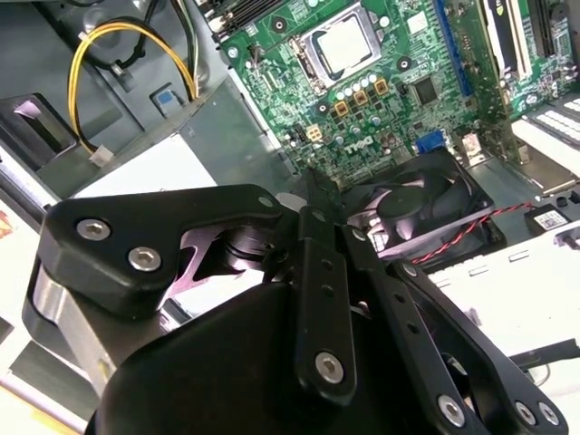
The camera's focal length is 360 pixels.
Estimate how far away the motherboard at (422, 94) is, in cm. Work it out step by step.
True size ≈ 26.3 cm
Endpoints: (248, 94), (559, 94)
Apparent size = 559 − 248 = 311 px
Distance = focal length × true size ÷ apparent size = 360 × 26.3 ÷ 311 = 30.4 cm
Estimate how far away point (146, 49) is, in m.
0.302
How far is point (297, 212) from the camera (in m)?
0.127
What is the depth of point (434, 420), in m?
0.062
